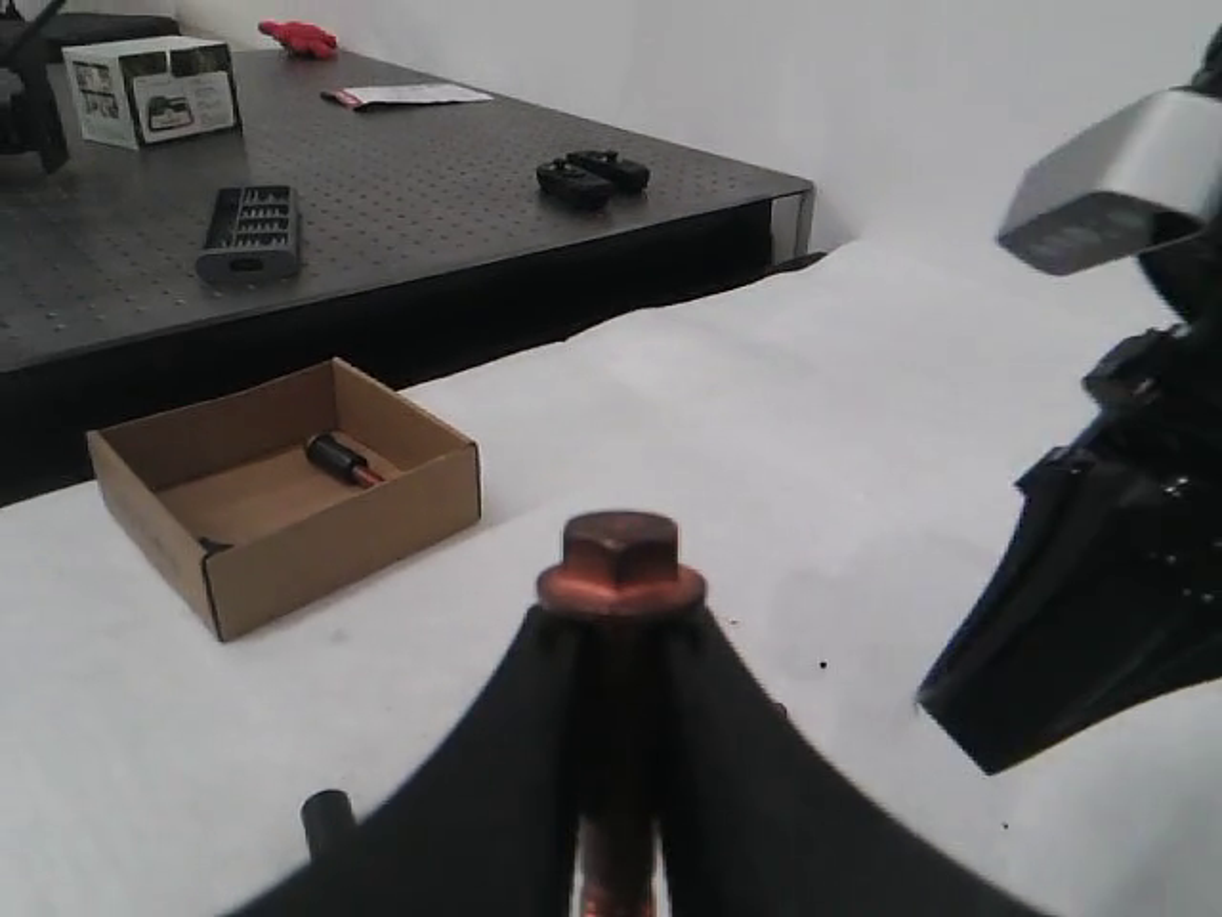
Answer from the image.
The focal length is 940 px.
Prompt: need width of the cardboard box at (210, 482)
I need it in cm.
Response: 17.1cm

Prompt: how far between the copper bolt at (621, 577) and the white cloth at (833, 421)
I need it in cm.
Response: 55.3cm

